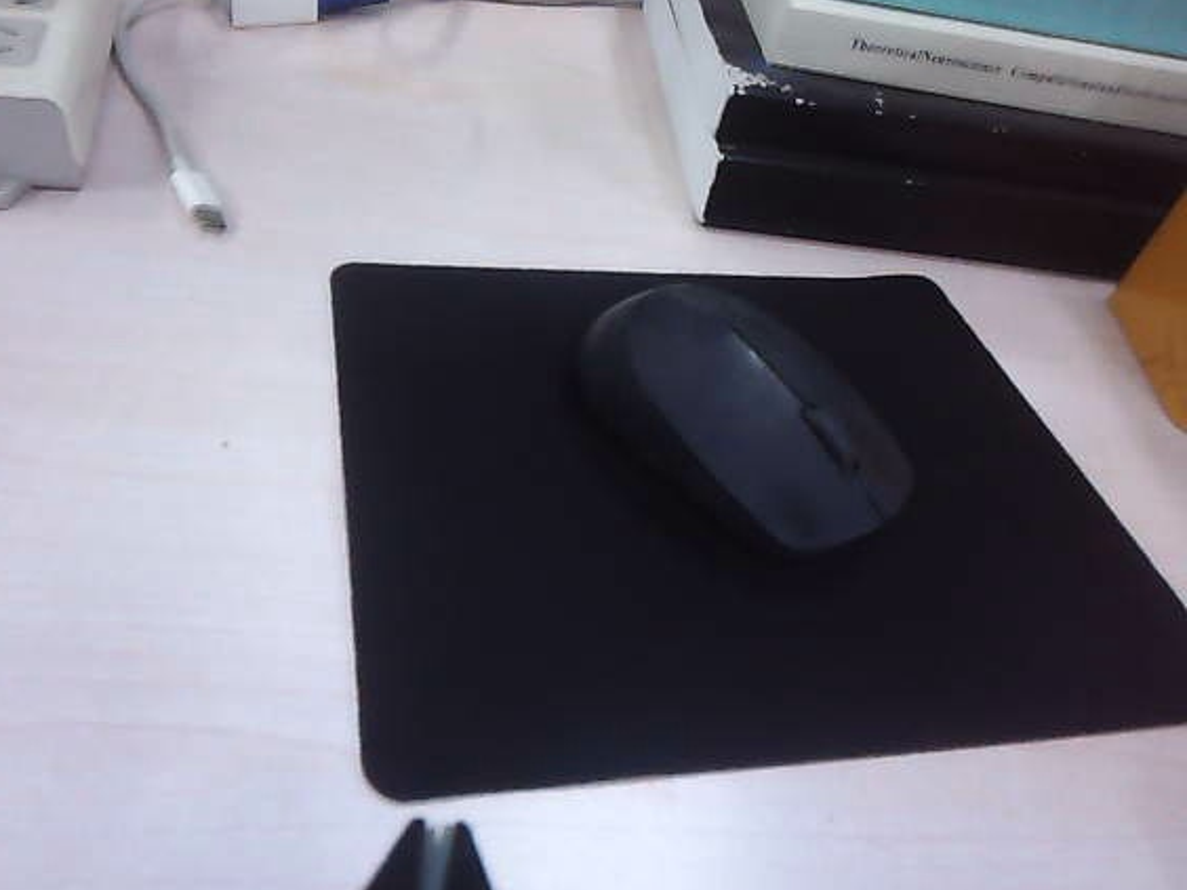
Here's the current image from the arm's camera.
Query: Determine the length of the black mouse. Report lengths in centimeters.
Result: 9.3 cm
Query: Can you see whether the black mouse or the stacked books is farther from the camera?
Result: the stacked books
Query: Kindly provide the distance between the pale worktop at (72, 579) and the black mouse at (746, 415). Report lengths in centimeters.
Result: 16.2 cm
